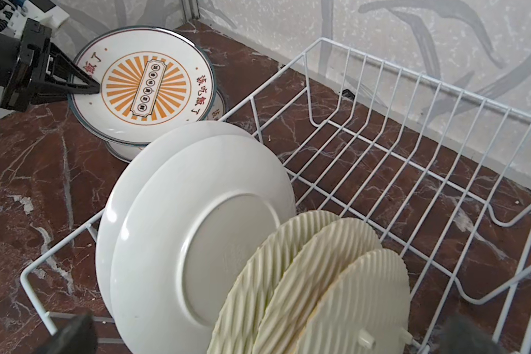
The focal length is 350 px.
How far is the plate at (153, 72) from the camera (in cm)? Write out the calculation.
Physical size ~ 20.2 cm
Opposite edges: (74, 113), (203, 53)
Apparent size = sqrt((203 - 74)**2 + (113 - 53)**2) = 142 px
Depth = focal length * physical size / apparent size = 350 * 20.2 / 142 = 49.8 cm
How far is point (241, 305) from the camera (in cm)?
22.3
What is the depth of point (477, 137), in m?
0.514
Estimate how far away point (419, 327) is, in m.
0.355
